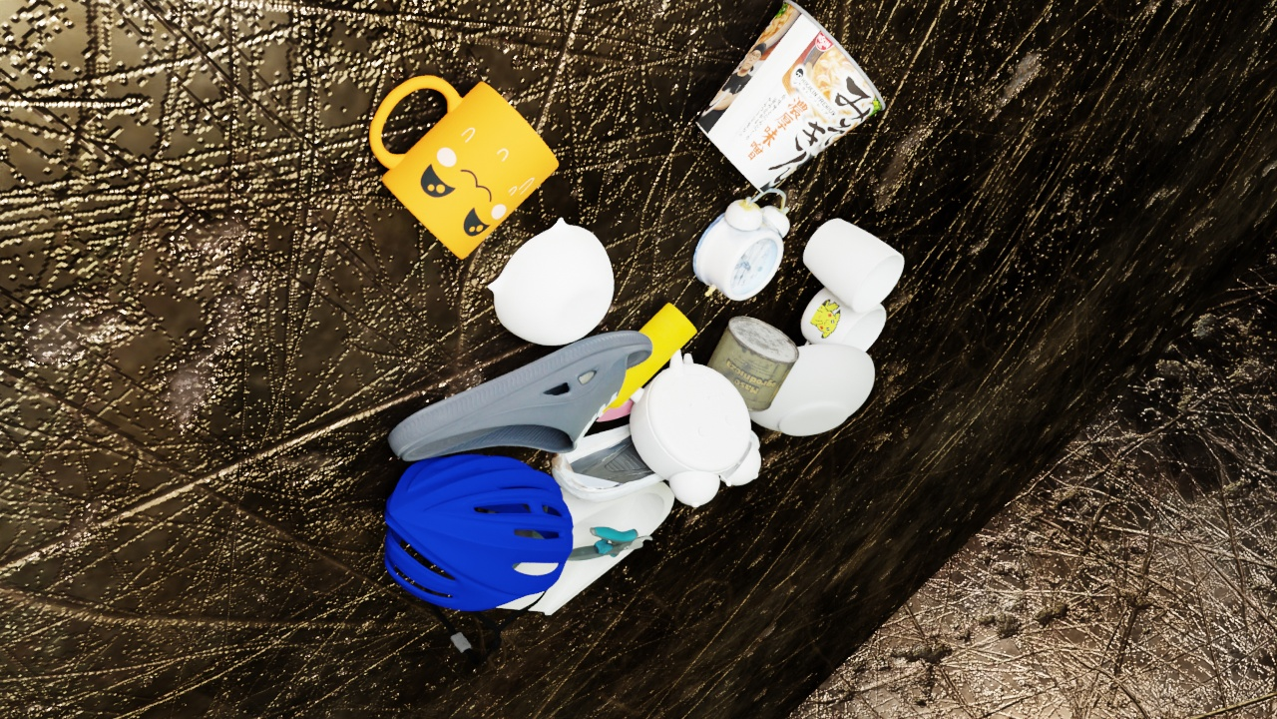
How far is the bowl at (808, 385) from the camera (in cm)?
115.5
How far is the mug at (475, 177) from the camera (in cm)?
62.9
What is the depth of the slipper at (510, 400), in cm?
83.6
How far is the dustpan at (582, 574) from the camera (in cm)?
112.3
